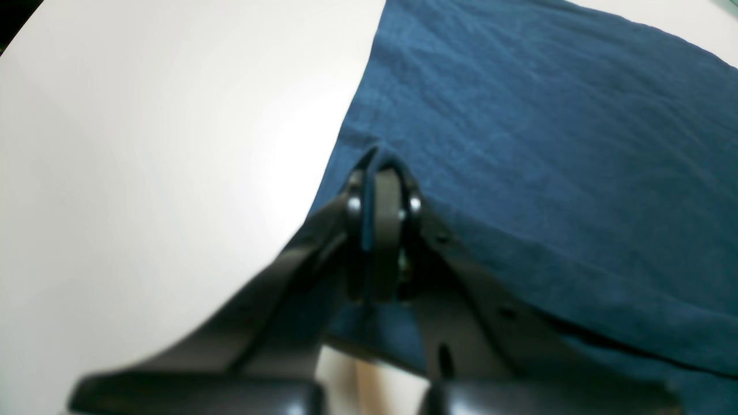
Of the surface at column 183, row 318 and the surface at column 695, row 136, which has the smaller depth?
surface at column 183, row 318
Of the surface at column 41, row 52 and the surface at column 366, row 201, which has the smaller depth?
surface at column 366, row 201
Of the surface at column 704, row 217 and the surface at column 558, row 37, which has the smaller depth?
surface at column 704, row 217
